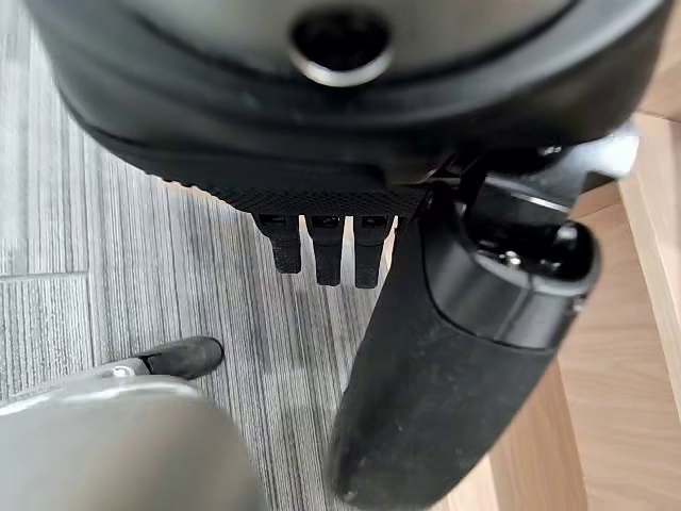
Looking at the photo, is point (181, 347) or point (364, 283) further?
point (181, 347)

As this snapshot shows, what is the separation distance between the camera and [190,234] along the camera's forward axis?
1.826 ft

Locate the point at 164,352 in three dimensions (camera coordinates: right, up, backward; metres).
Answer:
(-0.272, -0.119, -0.465)

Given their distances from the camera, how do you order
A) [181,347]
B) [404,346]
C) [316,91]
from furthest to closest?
[181,347] > [404,346] > [316,91]

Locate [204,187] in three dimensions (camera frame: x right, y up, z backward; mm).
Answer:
(-33, 18, -72)

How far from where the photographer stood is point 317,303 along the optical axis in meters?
0.61

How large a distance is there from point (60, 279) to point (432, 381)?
0.63 meters

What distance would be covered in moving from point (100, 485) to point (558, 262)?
172mm

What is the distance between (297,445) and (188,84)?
2.028 ft

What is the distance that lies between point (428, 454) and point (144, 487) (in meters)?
0.10

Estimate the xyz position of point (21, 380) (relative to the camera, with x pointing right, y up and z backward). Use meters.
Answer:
(-0.476, -0.158, -0.458)

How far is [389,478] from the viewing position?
8.8cm

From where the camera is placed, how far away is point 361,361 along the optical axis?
8.8 cm

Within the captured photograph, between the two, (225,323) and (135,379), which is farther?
(225,323)

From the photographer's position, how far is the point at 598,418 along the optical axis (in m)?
0.59

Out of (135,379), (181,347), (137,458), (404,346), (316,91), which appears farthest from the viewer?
(181,347)

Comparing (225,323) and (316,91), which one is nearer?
(316,91)

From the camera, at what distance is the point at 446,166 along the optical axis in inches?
2.34

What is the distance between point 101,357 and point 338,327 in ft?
1.23

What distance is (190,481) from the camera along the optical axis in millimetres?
134

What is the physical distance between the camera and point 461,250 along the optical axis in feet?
0.19

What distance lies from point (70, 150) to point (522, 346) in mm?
704

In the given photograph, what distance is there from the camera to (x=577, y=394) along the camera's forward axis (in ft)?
2.06
